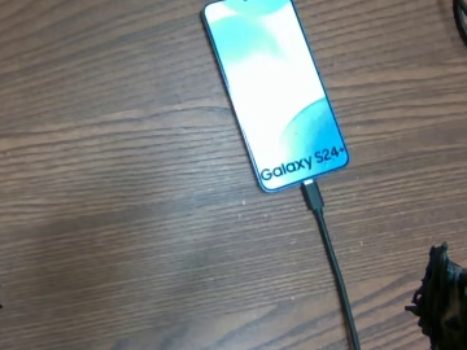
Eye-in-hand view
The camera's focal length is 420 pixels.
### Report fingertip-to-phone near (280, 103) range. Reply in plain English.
Measured from the fingertips, the phone near (280, 103) is 25.2 centimeters away.

